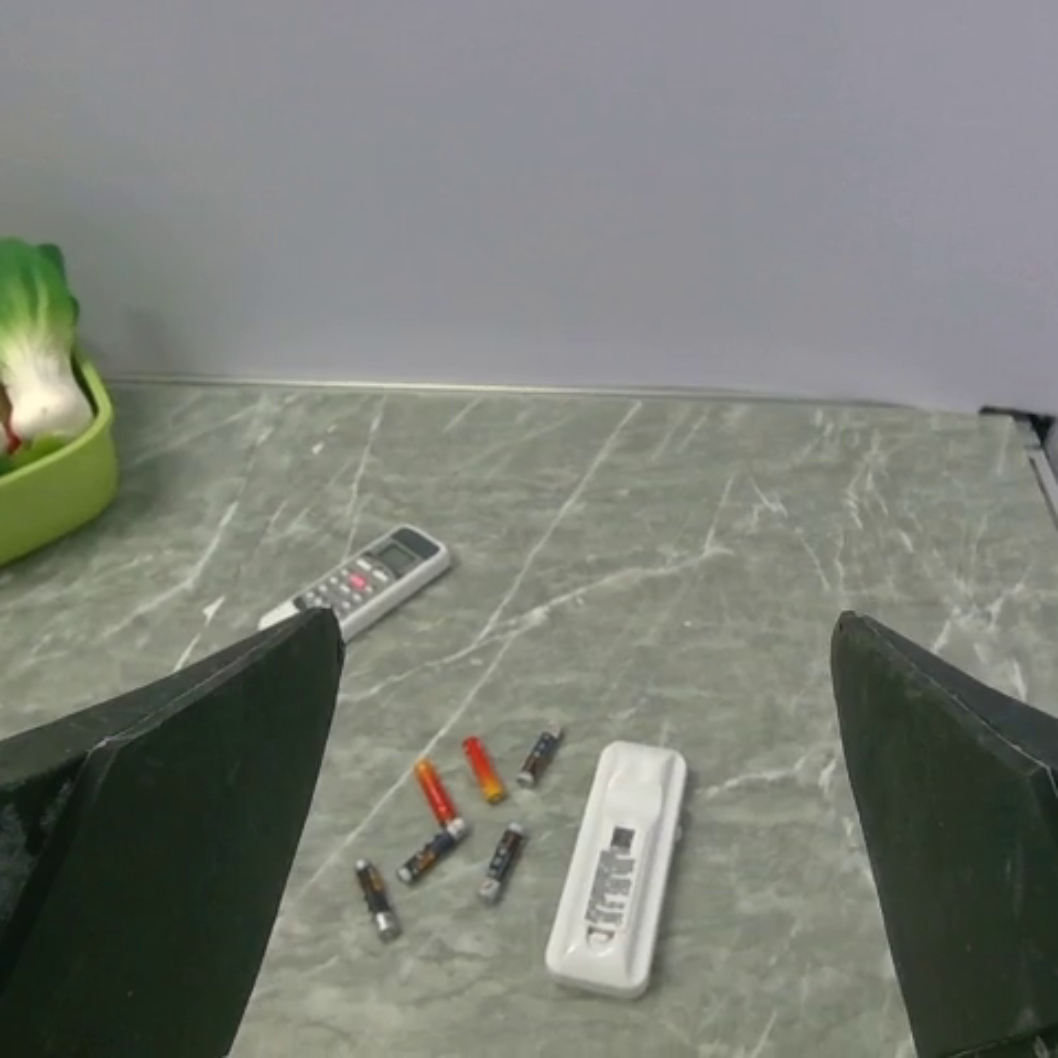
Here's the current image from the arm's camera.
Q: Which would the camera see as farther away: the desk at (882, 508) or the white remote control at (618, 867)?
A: the desk
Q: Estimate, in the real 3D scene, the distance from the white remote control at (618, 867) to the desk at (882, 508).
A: 14in
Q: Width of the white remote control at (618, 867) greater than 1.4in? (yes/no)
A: yes
